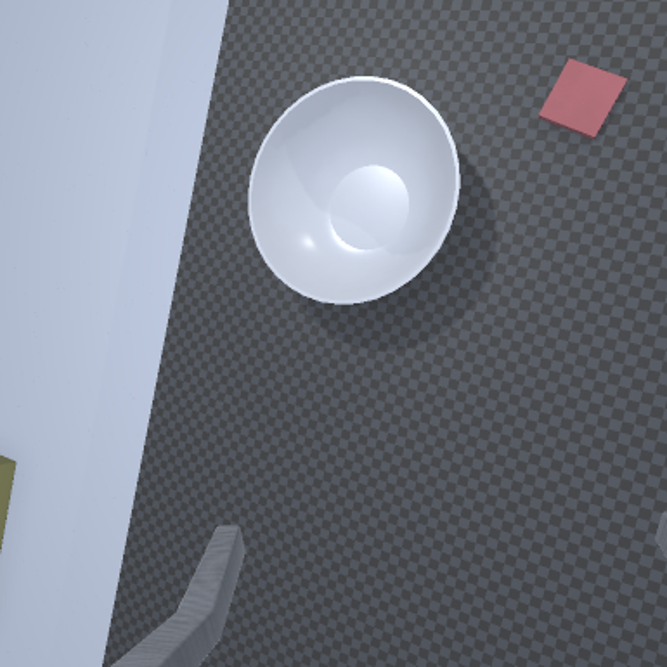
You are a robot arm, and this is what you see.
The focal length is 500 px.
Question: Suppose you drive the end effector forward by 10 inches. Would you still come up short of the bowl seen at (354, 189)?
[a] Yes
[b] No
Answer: a

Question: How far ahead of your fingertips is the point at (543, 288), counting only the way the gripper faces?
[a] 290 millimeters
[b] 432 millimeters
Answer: a

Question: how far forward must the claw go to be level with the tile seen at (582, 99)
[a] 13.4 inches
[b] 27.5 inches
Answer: a

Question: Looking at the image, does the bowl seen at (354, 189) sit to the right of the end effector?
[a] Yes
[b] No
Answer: b

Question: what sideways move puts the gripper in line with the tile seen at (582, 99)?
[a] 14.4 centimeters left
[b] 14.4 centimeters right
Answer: b

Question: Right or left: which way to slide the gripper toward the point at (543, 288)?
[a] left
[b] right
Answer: b

